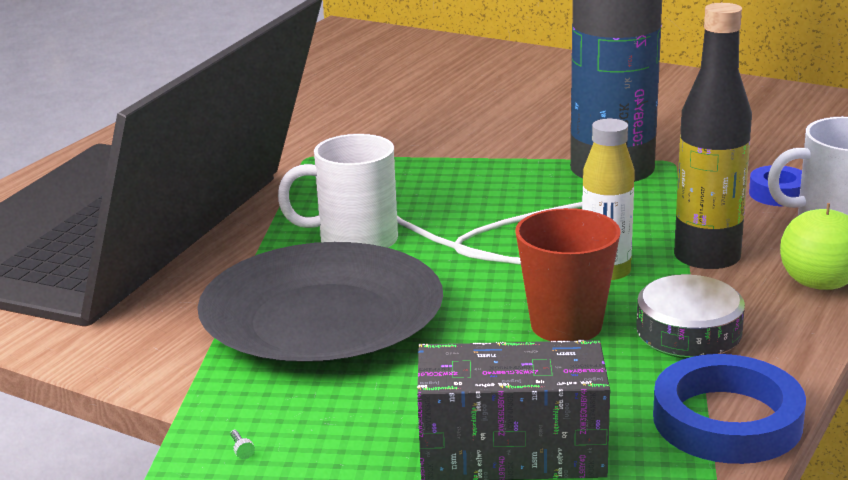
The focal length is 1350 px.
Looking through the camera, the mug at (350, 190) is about 122.4 cm away.
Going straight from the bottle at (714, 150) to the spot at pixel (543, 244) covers 17.2 cm.
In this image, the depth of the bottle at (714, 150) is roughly 115.4 cm.
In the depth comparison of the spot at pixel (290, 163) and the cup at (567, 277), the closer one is the cup at (567, 277).
